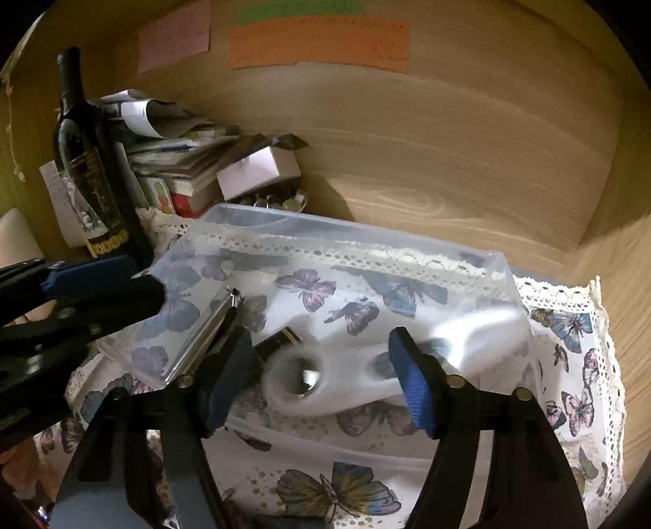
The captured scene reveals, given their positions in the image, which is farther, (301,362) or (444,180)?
(444,180)

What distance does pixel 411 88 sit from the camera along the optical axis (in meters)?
0.198

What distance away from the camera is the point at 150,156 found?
7.74 inches

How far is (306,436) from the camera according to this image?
5.48 inches

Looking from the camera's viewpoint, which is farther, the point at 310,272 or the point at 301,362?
the point at 310,272

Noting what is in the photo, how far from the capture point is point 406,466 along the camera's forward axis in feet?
0.397

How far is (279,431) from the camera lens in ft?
0.464

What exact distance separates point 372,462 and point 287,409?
0.068 metres

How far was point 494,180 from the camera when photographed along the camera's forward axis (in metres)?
0.232

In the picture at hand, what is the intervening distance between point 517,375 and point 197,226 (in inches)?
12.20

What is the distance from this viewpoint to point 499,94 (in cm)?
16.4

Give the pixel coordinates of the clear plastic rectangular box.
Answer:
(505, 277)

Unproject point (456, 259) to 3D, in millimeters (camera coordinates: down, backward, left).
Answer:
(-9, -188, -115)

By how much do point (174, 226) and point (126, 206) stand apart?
0.214 ft

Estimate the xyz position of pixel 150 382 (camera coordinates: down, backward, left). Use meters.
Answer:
(0.091, -0.155, 0.136)

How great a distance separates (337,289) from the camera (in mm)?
238

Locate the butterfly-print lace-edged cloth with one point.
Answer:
(338, 484)

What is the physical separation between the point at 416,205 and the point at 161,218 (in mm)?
306

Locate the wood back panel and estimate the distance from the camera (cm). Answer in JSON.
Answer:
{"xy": [448, 134], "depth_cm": 21.9}

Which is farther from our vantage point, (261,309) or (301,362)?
(261,309)
